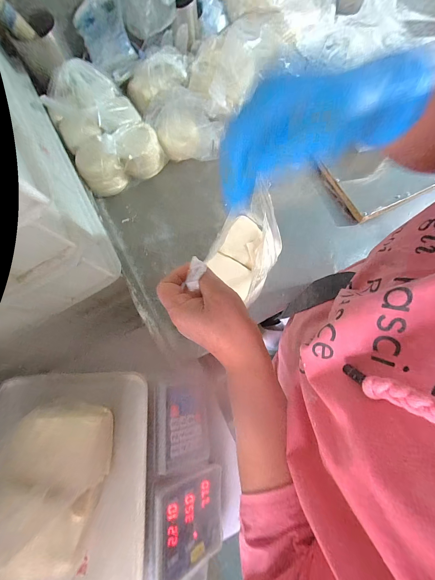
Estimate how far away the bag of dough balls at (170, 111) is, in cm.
57.7
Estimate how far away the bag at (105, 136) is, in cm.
54.8
